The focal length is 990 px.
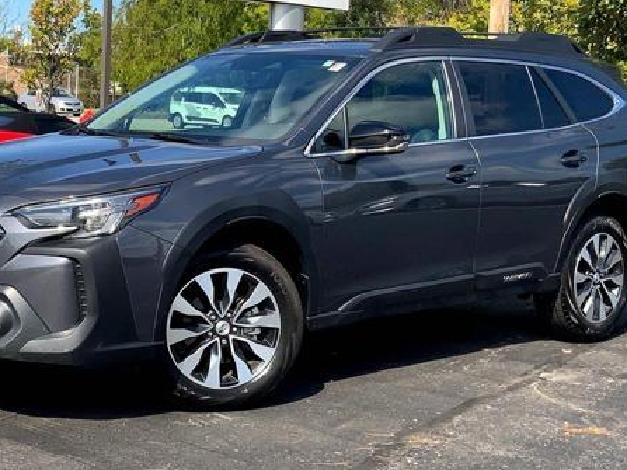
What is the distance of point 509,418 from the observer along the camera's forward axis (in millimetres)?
4909

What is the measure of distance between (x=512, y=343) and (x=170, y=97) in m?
2.77

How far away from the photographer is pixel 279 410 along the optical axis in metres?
4.89

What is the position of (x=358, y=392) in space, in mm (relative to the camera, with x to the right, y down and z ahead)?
(236, 831, 5270)

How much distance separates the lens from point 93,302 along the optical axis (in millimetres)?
4212

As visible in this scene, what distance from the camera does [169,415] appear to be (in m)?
4.72

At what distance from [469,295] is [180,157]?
6.60 ft

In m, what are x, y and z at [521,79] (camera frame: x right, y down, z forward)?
(1.31, -0.99, 6.31)

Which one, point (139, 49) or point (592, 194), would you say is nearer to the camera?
point (592, 194)

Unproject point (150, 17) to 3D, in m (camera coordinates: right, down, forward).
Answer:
(-5.17, -6.92, 31.11)

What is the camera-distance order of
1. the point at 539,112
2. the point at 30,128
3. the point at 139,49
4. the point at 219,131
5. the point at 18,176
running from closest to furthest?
the point at 18,176 → the point at 219,131 → the point at 539,112 → the point at 30,128 → the point at 139,49

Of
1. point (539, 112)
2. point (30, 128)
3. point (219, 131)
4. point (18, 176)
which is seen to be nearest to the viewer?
point (18, 176)

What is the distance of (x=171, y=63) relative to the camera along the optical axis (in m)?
31.2

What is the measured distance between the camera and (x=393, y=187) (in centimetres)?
525

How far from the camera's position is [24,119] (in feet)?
45.3

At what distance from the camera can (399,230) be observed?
530 cm

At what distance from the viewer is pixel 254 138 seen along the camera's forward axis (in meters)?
5.09

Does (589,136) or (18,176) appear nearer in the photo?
(18,176)

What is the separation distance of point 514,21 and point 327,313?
63.4ft

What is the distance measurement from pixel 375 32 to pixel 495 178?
1296 mm

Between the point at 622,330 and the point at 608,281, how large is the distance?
59 centimetres

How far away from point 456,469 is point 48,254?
6.37 ft

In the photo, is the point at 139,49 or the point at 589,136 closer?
the point at 589,136
